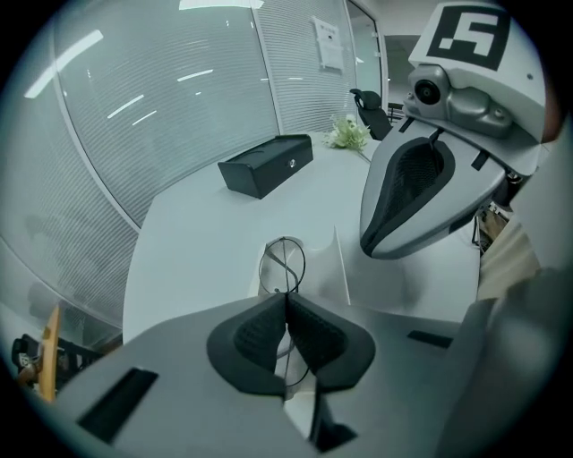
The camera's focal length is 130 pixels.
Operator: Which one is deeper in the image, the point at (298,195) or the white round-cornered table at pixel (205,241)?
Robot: The point at (298,195) lies farther out.
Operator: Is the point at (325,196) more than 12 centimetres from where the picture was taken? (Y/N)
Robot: Y
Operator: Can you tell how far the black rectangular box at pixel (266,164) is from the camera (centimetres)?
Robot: 28.6 centimetres, roughly.
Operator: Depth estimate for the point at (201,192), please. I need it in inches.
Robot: About 16.6 inches.
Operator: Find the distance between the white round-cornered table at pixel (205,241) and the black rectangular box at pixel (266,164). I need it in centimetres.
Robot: Somewhere around 21.1 centimetres.
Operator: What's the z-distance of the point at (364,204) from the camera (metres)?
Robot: The camera is 0.104 metres from the point at (364,204).
